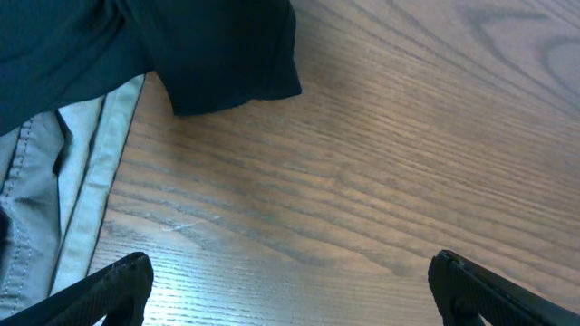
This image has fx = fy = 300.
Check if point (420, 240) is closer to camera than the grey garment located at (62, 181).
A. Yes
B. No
B
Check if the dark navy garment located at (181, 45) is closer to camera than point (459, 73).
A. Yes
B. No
A
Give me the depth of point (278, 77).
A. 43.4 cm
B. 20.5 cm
B
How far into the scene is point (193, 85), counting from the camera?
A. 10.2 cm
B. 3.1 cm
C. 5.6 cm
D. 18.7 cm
D
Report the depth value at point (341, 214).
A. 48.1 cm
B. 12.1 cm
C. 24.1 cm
C
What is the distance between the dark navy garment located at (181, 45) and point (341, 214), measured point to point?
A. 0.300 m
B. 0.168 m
B
